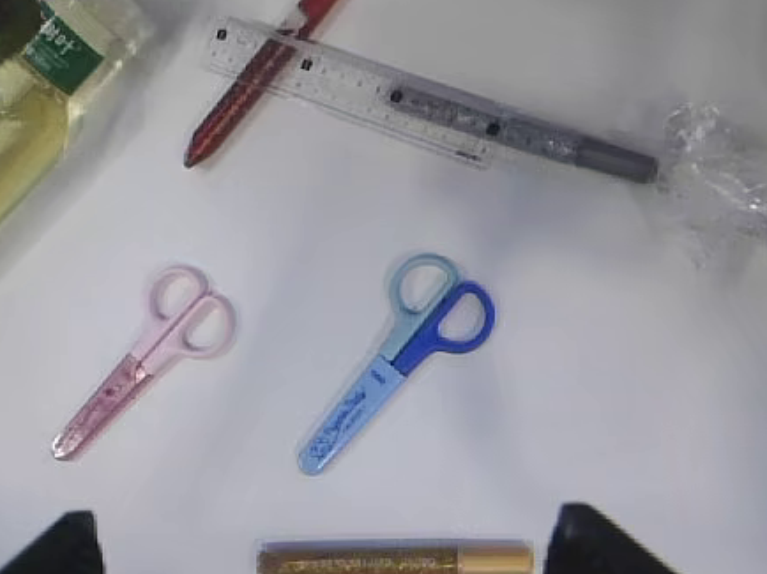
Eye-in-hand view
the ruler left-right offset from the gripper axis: Right: 6.8 cm
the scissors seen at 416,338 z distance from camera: 41.5 cm
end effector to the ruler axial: 32.2 cm
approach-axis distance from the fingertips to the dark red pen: 36.5 cm
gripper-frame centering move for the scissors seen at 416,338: Right: 5.2 cm, then down: 9.3 cm
